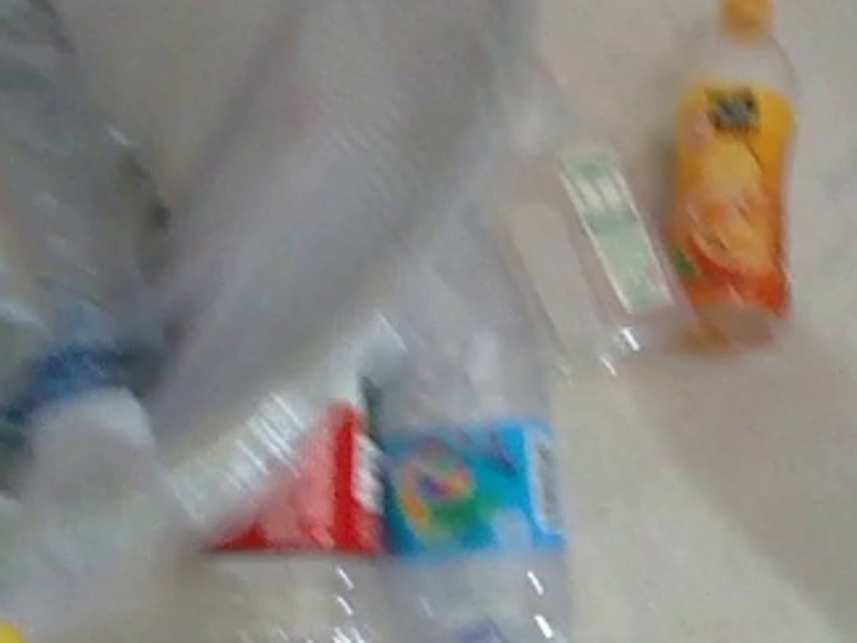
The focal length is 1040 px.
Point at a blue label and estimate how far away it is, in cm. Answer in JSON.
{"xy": [470, 491], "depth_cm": 38.3}
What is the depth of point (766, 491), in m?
0.523
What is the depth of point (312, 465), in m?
0.363
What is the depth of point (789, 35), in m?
0.644
